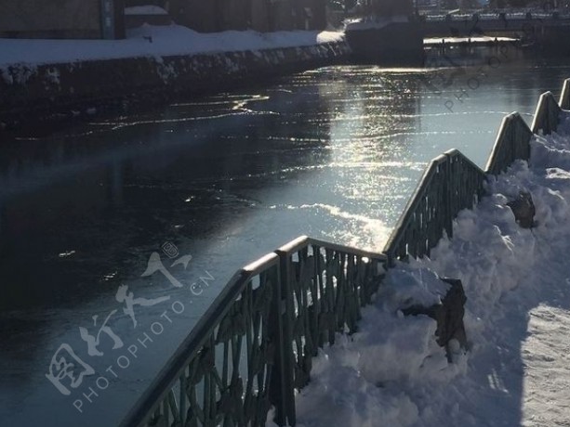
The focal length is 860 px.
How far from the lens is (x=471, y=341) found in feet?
15.0

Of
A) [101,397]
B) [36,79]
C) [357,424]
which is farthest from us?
[36,79]

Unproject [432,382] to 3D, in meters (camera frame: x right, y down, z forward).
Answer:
(0.69, 0.79, 4.04)

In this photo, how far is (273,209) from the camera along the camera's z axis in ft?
30.5

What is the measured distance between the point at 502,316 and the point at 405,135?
32.0ft

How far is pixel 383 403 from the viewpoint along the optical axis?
3.60 metres

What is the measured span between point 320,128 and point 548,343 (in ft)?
37.4

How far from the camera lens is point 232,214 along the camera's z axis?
917 centimetres

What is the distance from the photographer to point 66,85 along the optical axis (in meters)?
17.1

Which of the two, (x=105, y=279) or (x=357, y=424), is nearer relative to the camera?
(x=357, y=424)

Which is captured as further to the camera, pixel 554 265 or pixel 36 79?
pixel 36 79

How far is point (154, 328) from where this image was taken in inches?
230

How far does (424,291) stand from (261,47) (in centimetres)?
2571

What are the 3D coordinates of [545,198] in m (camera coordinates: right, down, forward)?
(2.17, -0.12, 7.04)

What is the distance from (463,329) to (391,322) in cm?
60

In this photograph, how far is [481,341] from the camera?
4.65 metres

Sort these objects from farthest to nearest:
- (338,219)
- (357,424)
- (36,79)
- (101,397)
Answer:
(36,79), (338,219), (101,397), (357,424)

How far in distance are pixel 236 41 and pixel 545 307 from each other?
79.2ft

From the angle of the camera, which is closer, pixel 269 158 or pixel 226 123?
pixel 269 158

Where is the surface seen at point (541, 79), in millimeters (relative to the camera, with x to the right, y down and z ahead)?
(7594, -3960, 24771)

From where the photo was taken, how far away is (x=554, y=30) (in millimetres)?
42583

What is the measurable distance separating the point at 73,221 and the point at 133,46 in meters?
12.5

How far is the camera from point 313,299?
3.60 metres
